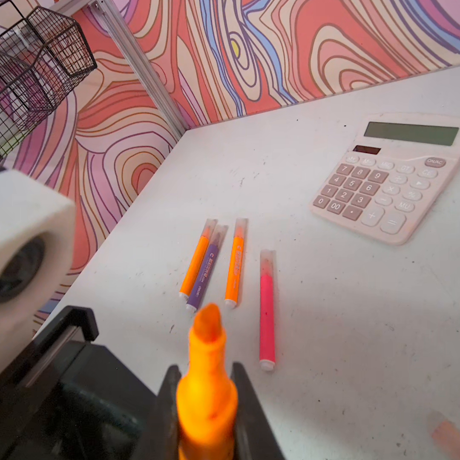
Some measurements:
Input: If the true camera distance of the purple pen at pixel (205,267) were mistakenly recorded as the distance of the orange pen at pixel (208,342), would the recorded value for the orange pen at pixel (208,342) be too low or too high?
Options: too low | too high
Output: too high
Input: To push the pink pen at pixel (266,311) toward the gripper, which side of it should your hand go on, right or left, as seen from the camera?
Options: right | left
Output: right
